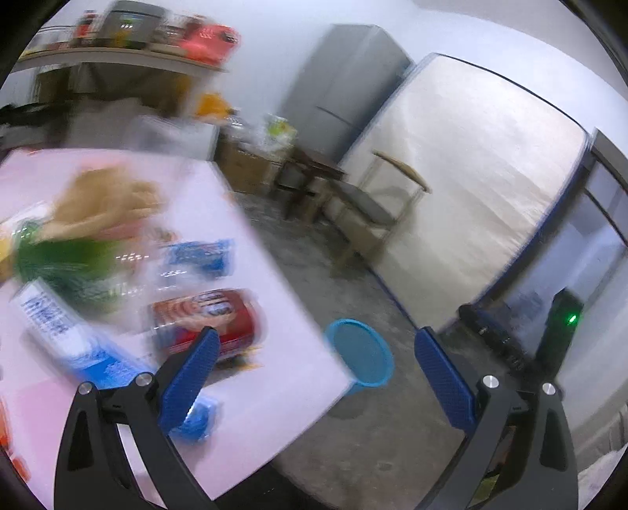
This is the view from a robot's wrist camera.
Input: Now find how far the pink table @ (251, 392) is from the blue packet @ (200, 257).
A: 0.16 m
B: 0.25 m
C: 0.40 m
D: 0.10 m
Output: A: 0.16 m
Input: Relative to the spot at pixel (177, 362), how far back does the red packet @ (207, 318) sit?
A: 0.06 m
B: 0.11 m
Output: B: 0.11 m
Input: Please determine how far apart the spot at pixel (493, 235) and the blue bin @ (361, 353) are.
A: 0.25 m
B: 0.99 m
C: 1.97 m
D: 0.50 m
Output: B: 0.99 m
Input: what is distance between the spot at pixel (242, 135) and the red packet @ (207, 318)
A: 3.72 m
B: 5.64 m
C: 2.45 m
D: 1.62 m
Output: D: 1.62 m
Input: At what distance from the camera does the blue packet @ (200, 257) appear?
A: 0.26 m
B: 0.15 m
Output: A: 0.26 m
